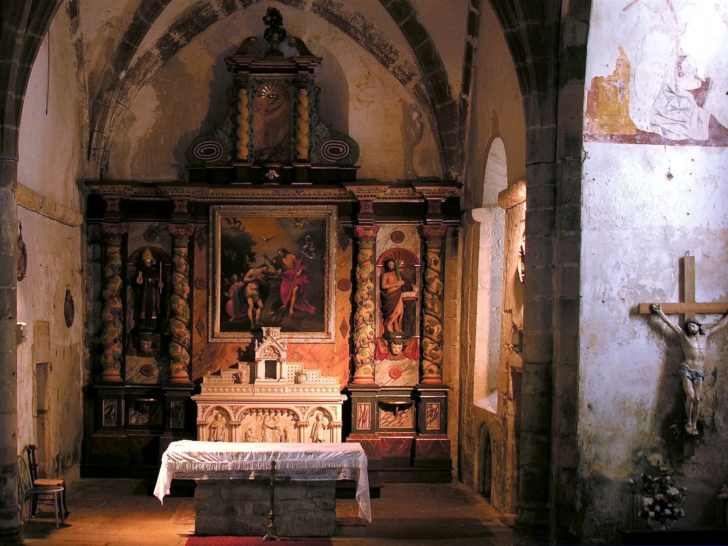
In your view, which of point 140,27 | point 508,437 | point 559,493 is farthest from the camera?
point 140,27

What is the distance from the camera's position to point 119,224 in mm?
13350

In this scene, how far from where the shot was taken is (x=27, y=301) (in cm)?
1089

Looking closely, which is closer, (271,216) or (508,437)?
(508,437)

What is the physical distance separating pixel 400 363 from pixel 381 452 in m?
1.33

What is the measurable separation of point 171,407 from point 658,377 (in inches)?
281

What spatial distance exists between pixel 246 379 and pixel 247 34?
515 centimetres

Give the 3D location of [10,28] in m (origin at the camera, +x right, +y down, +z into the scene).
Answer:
(-3.48, -2.41, 9.08)

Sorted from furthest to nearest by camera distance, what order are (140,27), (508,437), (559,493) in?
(140,27), (508,437), (559,493)

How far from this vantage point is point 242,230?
13.5m

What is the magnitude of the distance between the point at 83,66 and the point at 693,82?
8287 millimetres

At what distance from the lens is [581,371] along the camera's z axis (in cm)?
887

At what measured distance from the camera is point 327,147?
13638 mm

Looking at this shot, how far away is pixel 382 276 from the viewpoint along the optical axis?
1354 cm

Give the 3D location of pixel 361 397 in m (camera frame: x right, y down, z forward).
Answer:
(-0.04, 1.79, 13.28)

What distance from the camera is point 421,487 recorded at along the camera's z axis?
12939mm

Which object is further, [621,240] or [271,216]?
[271,216]

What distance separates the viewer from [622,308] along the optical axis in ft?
29.3

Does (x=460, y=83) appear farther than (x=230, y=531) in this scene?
Yes

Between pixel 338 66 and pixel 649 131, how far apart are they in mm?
6047

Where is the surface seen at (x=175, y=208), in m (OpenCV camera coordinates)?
(-2.71, -0.93, 13.28)

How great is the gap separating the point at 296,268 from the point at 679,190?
608 cm

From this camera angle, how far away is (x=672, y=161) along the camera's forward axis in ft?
29.7
